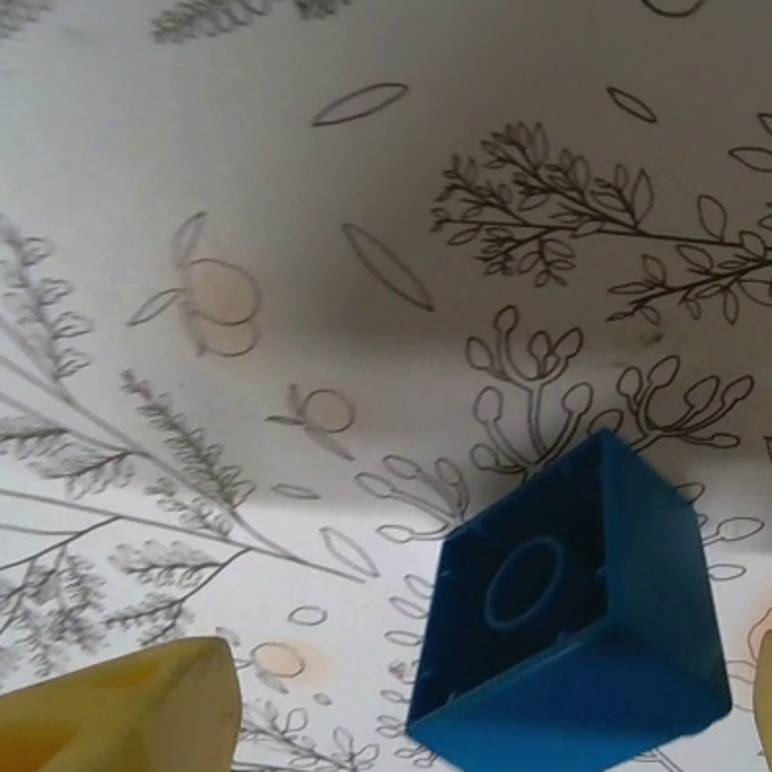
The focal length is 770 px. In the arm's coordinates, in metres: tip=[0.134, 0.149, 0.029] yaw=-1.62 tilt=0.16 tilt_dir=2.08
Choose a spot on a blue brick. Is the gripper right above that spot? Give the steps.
Blue brick: at (571, 655)
Going straight down, the gripper lands at: (497, 667)
Gap right in the picture: about 0.008 m
Gap up in the picture: about 0.014 m
Picture right, in the arm's axes = (cos(yaw), sin(yaw)) = (cos(-1.62), sin(-1.62)) = (-0.049, -0.999)
Picture up, in the arm's axes = (-sin(yaw), cos(yaw)) = (0.999, -0.049)
Move = gap right * picture right + gap up * picture up = 0.008 * (-0.049, -0.999) + 0.014 * (0.999, -0.049) = (0.014, -0.009) m
Target = tip + move = (0.134, 0.149) + (0.014, -0.009) = (0.148, 0.140) m
Distance to move = sqrt(0.014^2 + (-0.009)^2) = 0.017 m
Lined up (within 0.02 m)? 0.017 < 0.02, so yes
